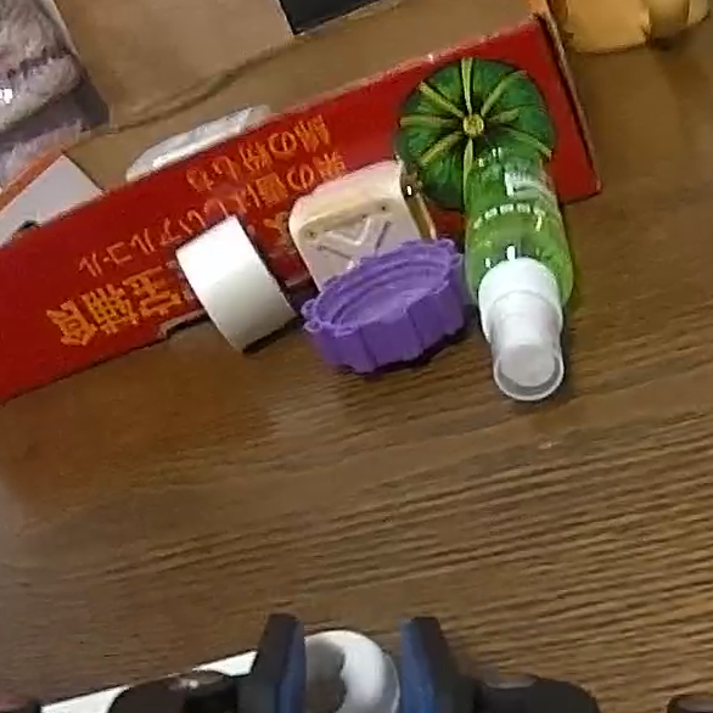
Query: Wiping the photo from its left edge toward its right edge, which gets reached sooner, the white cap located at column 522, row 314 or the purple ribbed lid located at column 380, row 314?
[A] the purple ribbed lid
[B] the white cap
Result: A
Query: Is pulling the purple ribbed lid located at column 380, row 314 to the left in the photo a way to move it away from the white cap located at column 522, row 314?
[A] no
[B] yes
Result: B
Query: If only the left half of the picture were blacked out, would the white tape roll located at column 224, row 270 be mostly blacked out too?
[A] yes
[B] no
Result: A
